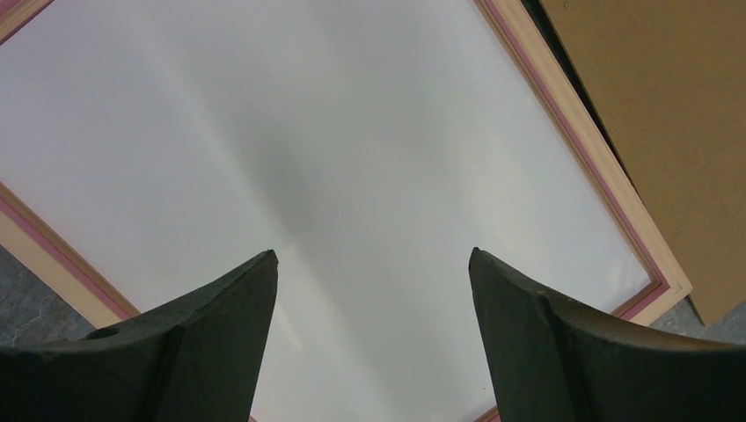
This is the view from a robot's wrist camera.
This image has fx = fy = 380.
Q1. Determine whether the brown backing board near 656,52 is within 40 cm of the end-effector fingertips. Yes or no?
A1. yes

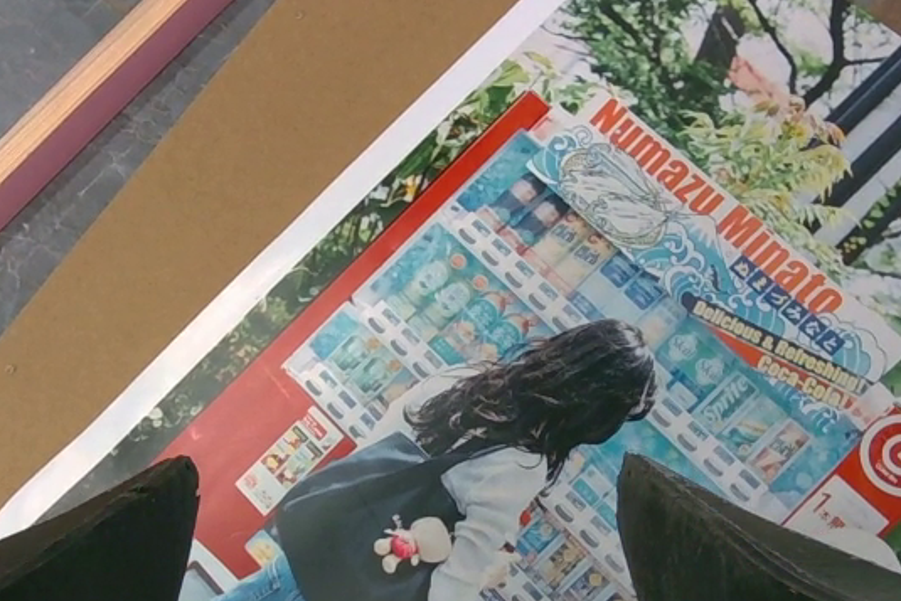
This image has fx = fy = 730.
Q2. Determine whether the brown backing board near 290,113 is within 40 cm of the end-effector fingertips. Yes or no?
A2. yes

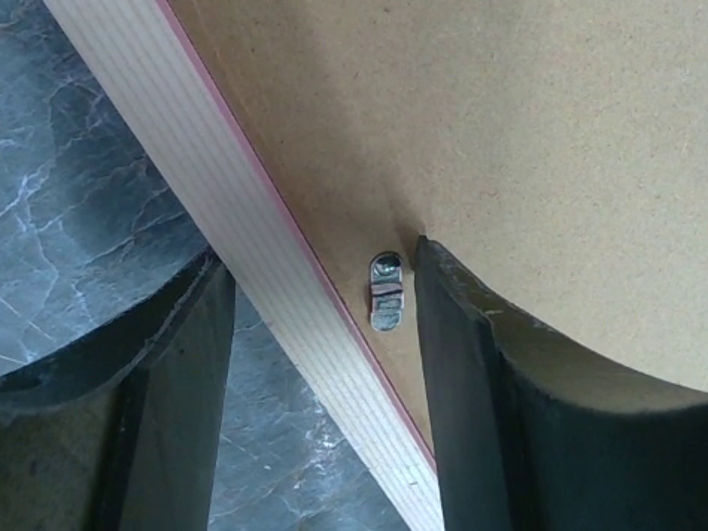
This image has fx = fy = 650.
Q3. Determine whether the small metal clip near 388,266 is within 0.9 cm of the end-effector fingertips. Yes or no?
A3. no

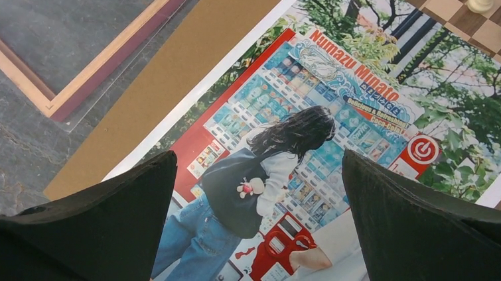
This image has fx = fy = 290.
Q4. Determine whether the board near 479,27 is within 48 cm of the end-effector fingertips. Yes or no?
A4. yes

